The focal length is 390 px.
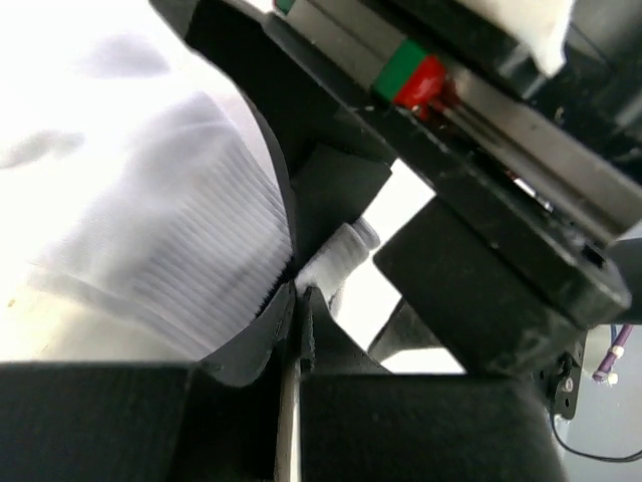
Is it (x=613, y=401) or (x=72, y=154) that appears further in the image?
(x=613, y=401)

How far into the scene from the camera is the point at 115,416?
30 millimetres

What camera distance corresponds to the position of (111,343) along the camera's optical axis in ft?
0.427

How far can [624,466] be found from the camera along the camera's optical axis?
34.2 cm

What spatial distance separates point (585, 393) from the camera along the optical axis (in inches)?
12.71

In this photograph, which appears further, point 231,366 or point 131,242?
point 131,242

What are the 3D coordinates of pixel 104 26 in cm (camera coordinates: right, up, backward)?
(-7.9, 8.0, -14.3)

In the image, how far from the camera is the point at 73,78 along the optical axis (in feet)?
0.444

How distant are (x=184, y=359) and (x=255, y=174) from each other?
7.3 centimetres

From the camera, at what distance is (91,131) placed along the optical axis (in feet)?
0.436

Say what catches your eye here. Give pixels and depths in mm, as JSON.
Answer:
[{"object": "white sock", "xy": [191, 230], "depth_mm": 139}]

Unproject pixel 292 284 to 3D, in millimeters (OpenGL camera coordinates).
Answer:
(-10, -14, -138)

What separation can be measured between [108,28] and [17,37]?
2.9 cm

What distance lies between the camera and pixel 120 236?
0.423 feet

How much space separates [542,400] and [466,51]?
294 millimetres

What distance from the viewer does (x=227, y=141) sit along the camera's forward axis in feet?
0.485

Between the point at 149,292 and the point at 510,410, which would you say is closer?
the point at 510,410

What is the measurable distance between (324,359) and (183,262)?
3.09 inches
